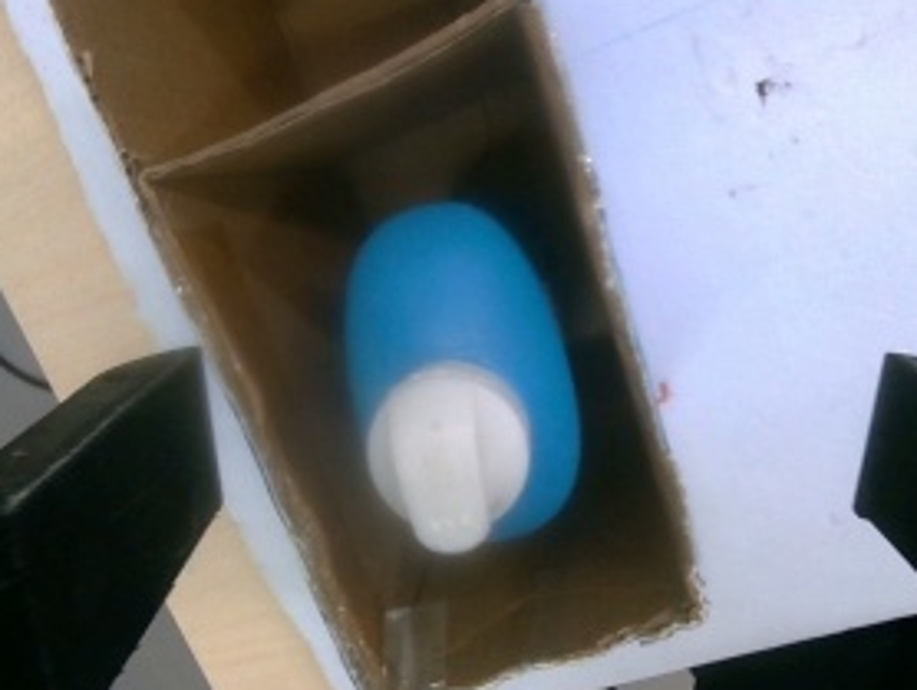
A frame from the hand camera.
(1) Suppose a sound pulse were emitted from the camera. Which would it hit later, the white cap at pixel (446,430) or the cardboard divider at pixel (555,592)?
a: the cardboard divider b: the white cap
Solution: a
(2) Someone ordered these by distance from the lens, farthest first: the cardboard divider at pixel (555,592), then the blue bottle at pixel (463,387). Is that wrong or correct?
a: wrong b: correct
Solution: b
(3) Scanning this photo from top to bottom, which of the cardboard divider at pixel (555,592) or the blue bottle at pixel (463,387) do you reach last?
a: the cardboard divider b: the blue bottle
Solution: a
